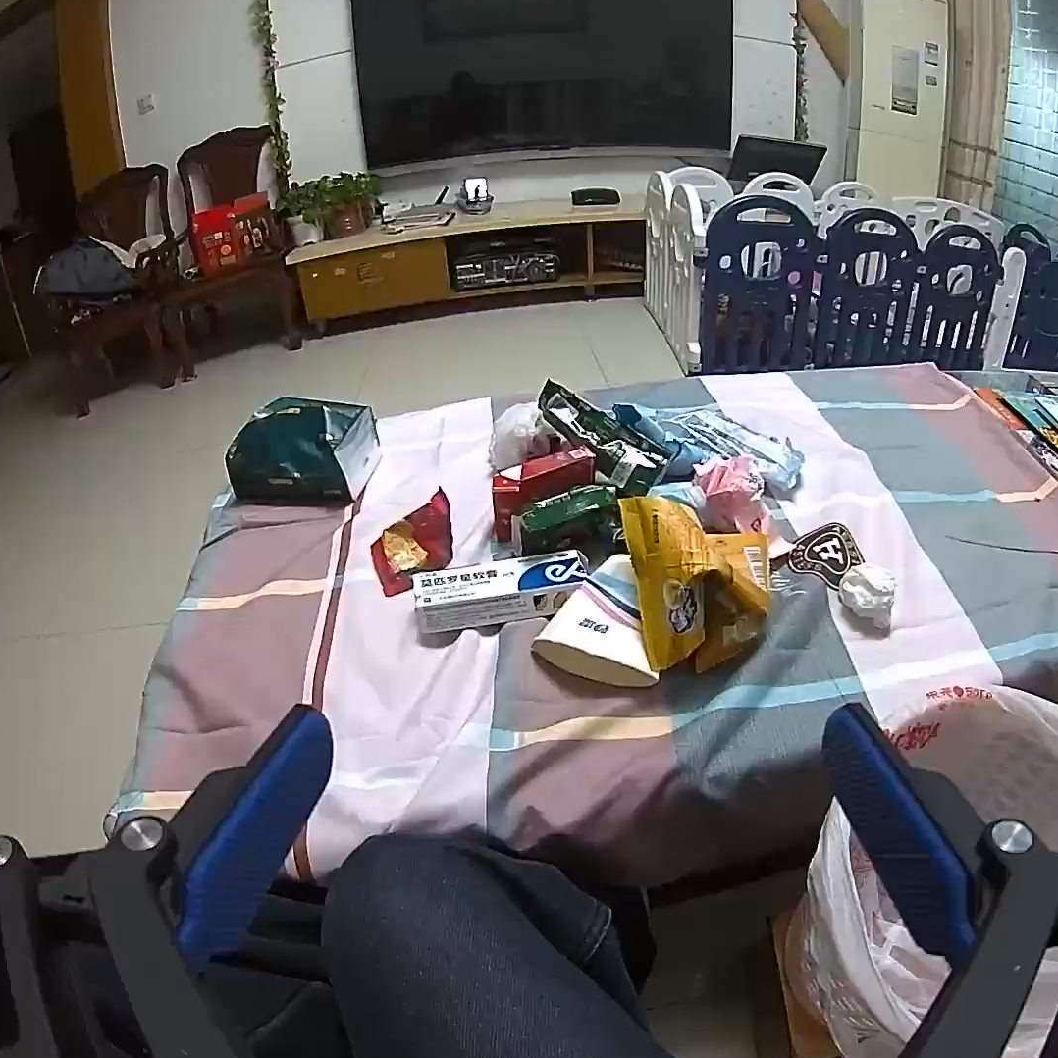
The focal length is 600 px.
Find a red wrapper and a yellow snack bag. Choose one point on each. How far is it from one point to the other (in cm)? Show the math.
Red wrapper: pixel (414, 540), depth ≈ 50.5 cm
Yellow snack bag: pixel (682, 588), depth ≈ 37.4 cm
Gap across the image ≈ 20.7 cm
Depth gap = 50.5 − 37.4 = 13.1 cm
Distance = √(gap across the image² + depth gap²) = √(20.7² + 13.1²) = 24.5 cm
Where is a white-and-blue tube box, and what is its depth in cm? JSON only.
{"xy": [491, 588], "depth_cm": 45.3}
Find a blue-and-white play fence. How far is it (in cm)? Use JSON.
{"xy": [874, 289], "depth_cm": 160.8}
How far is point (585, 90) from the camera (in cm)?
211.8
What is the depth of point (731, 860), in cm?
38.7
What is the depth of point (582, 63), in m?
2.025
